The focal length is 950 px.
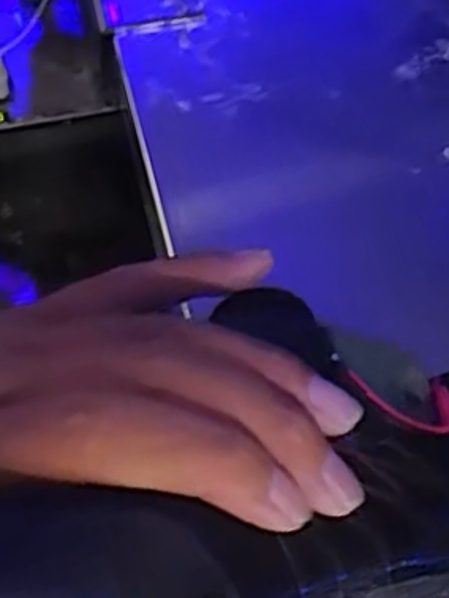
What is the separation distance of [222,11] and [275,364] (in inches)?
9.14

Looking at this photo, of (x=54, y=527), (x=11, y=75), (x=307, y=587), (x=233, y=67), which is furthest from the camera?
(x=11, y=75)

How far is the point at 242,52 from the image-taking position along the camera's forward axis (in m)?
0.409

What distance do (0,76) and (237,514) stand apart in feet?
0.984

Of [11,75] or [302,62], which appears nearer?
[302,62]

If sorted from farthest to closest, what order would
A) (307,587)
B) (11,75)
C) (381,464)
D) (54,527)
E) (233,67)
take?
(11,75), (233,67), (381,464), (307,587), (54,527)

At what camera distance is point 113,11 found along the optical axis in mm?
411

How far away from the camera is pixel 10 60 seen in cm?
44.7

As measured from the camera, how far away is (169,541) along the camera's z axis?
0.650 feet

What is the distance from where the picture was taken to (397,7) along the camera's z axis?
0.423m

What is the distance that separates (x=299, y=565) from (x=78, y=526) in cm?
5.5

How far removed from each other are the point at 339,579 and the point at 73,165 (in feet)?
1.035

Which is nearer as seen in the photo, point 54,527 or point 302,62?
point 54,527

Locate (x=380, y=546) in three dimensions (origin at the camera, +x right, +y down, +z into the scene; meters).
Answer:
(0.040, 0.063, 0.246)

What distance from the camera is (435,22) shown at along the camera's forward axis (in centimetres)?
41.9

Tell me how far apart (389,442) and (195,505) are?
0.080m

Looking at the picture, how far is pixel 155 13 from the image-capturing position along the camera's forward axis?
412 mm

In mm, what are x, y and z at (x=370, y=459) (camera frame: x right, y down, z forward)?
(39, 43, 256)

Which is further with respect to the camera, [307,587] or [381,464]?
[381,464]

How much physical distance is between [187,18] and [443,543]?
25.5 centimetres

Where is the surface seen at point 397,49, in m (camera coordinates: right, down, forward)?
(0.077, -0.111, 0.414)

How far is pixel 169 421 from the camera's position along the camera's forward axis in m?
0.206

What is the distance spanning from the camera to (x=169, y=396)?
0.695 feet
